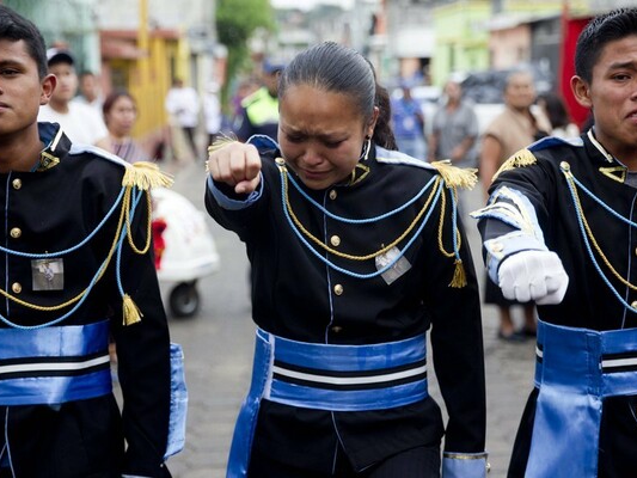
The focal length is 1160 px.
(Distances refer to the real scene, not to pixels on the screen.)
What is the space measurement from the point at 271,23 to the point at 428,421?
6955 centimetres

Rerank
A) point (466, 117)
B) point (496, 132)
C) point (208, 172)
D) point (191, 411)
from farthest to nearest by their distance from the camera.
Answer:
1. point (466, 117)
2. point (496, 132)
3. point (191, 411)
4. point (208, 172)

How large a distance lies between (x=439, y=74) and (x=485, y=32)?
885 cm

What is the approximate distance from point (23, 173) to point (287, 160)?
0.68 m

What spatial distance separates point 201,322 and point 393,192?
19.5ft

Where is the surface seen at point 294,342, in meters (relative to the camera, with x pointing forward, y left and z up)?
(3.09, 0.06, -0.27)

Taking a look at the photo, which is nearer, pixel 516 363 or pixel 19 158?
pixel 19 158

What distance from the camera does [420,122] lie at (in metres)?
14.5

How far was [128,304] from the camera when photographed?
3.01 meters

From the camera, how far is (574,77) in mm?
3240

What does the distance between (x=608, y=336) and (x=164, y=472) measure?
3.99 feet

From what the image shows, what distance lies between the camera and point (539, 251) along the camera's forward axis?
2.45 m

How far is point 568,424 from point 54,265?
1389mm

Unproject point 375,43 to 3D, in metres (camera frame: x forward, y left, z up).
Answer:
(66.24, -3.27, 11.12)

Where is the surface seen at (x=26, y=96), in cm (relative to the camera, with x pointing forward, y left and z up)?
(298, 75, 37)

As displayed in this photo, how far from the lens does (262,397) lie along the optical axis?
3139 mm

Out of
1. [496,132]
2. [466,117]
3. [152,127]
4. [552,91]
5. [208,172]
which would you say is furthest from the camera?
[152,127]

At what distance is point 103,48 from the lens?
25.5m

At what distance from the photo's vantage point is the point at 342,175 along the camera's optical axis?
3.06m

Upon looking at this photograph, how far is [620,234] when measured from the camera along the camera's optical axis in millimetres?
3066

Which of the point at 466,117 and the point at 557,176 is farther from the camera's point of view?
the point at 466,117

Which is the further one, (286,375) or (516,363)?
(516,363)

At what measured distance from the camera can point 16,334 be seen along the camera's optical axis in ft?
9.69
